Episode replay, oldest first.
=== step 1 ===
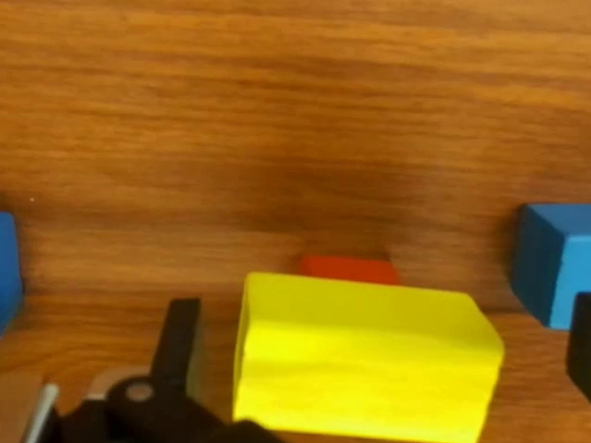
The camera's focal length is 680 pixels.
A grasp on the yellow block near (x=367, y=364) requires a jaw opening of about 4 cm.
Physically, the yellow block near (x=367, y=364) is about 6 cm in length.
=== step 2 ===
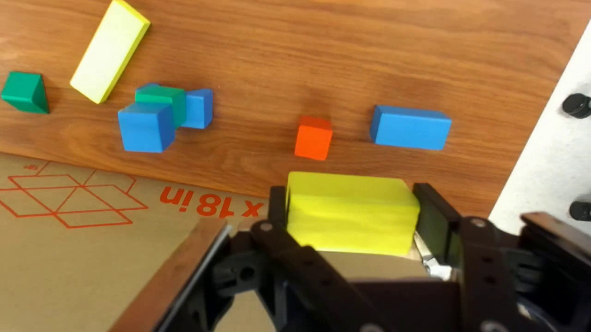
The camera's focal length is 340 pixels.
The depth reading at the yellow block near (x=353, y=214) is 15 cm.
